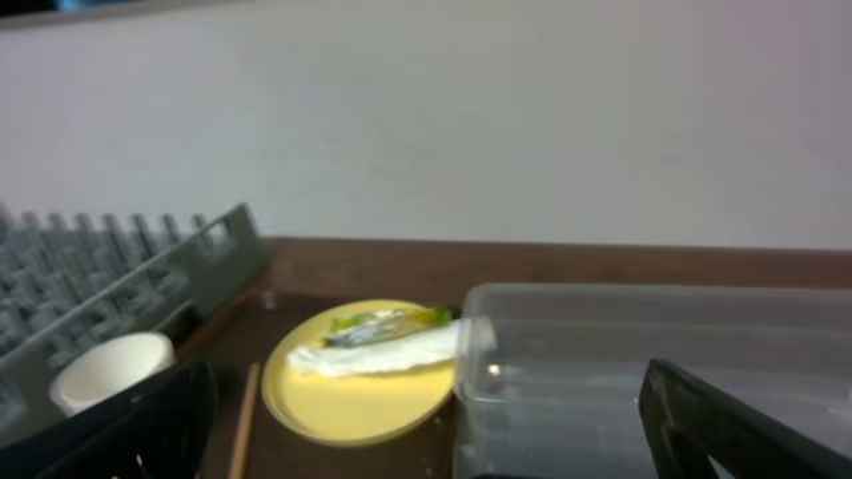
**Tell me how far the end effector's fingertips are from the wooden chopstick. Tell me briefly.**
The wooden chopstick is 35.1 centimeters away.

**Tell me how far the end effector's fingertips are from the round yellow plate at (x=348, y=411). Tell me briefly.**
The round yellow plate is 31.0 centimeters away.

**Tell me how far the end effector's fingertips are from the white bowl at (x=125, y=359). Tell me briefly.**
The white bowl is 34.8 centimeters away.

